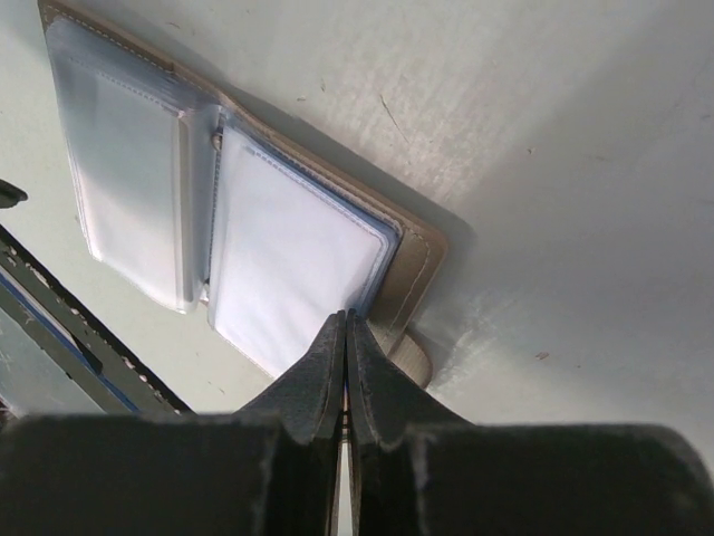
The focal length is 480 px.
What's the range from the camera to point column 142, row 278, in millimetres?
Point column 142, row 278 sits about 199 millimetres away.
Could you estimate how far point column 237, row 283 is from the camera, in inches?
Maybe 6.8 inches.
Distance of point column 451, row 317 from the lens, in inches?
The depth is 5.6 inches.
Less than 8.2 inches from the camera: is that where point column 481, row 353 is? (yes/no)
Yes.
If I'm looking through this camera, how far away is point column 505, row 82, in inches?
Around 3.9 inches.
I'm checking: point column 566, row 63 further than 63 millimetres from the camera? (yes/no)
Yes.
